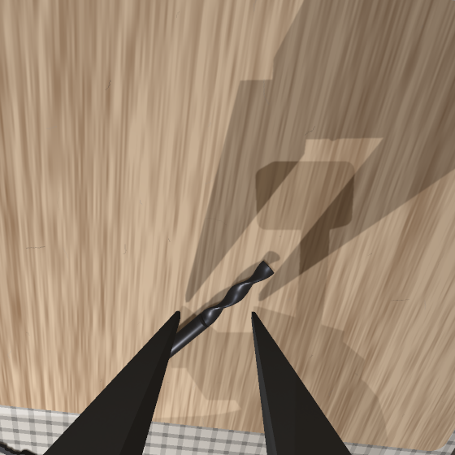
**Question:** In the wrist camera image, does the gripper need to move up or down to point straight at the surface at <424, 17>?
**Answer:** Up.

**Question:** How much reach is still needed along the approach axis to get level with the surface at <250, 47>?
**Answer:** 13 millimetres.

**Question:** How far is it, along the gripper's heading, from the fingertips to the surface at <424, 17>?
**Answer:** 15 millimetres.

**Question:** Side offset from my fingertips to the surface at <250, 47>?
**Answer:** Right: 22 millimetres.

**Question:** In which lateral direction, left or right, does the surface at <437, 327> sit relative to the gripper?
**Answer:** Right.

